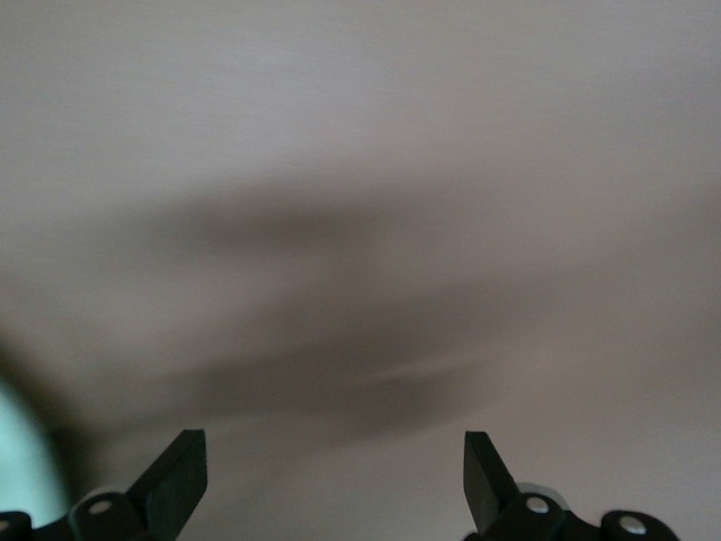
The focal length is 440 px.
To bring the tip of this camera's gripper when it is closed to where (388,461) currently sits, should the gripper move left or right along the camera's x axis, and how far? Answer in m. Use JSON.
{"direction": "right", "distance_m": 0.023}

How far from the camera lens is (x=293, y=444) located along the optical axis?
8.31 inches

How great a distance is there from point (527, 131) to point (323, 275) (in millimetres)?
112

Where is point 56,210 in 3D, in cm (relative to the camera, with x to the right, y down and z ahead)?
(-11.9, -2.5, 16.8)

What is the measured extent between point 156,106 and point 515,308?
0.181 m

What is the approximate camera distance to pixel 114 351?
0.604 ft

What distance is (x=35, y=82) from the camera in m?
0.157

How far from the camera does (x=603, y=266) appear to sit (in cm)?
21.9

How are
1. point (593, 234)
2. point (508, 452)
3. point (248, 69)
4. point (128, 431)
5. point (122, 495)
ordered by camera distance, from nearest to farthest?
point (122, 495), point (248, 69), point (128, 431), point (593, 234), point (508, 452)

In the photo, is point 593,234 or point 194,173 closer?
point 194,173

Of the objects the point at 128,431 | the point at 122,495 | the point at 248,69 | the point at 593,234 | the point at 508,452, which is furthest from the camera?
the point at 508,452

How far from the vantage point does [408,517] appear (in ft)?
0.770

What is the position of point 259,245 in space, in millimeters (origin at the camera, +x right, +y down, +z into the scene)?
(-44, -13, 185)

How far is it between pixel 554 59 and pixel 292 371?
18.2cm

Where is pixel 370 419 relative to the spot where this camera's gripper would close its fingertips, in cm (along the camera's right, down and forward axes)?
(1.3, 0.9, 5.1)

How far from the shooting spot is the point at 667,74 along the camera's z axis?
0.200 meters

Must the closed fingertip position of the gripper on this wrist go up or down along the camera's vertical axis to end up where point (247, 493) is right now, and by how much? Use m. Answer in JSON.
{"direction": "down", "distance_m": 0.045}

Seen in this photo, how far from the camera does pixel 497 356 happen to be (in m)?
0.220

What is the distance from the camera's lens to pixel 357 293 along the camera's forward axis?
199mm

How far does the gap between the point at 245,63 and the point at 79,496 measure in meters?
0.195

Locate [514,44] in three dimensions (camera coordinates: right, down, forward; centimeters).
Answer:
(6.4, -9.8, 18.4)

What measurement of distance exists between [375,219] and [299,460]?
12.3 centimetres

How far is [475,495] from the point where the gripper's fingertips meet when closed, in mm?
55

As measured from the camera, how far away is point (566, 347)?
0.227 meters

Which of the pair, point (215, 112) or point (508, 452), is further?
point (508, 452)

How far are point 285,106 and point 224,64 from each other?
27 mm

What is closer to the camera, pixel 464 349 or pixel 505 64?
pixel 505 64
